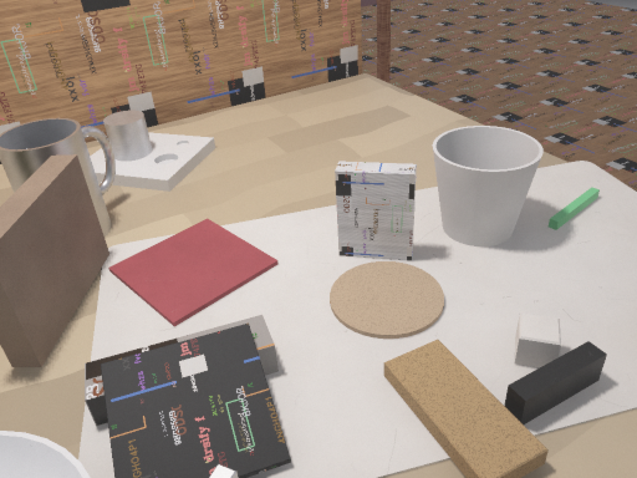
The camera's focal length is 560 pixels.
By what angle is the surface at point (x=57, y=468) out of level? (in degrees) 53°
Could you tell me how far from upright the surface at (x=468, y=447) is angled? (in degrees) 90°
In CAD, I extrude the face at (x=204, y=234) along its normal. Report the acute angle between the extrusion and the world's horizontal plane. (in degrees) 90°
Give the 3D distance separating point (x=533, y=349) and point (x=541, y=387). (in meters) 0.04 m
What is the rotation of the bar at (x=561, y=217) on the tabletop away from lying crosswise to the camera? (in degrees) 42°
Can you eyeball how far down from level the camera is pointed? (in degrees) 34°
